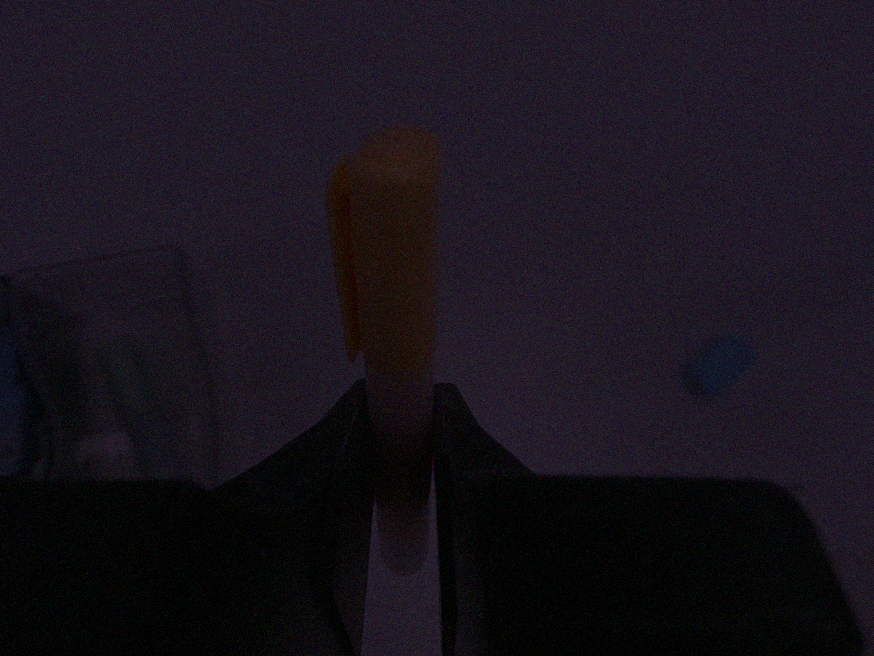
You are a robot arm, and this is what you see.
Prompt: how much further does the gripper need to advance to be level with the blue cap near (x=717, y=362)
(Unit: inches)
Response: 5

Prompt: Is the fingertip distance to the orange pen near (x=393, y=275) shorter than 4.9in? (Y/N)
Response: Y

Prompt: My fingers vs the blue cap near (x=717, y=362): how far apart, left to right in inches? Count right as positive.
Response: +7

